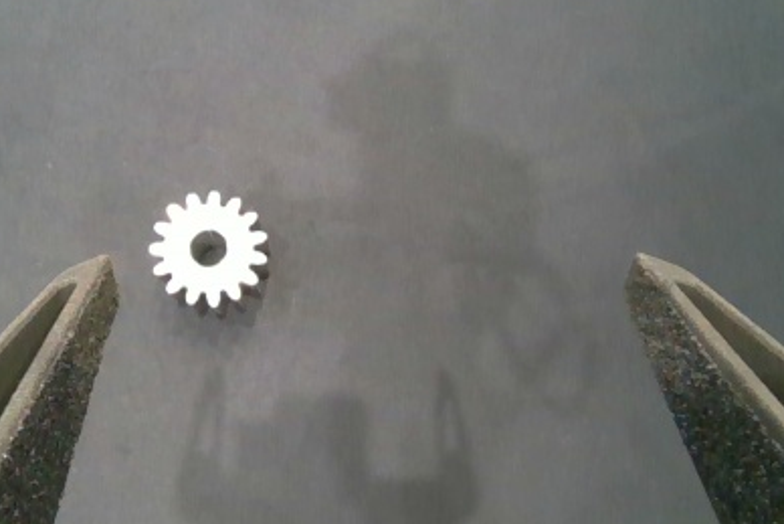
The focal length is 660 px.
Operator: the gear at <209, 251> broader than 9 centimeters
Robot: no
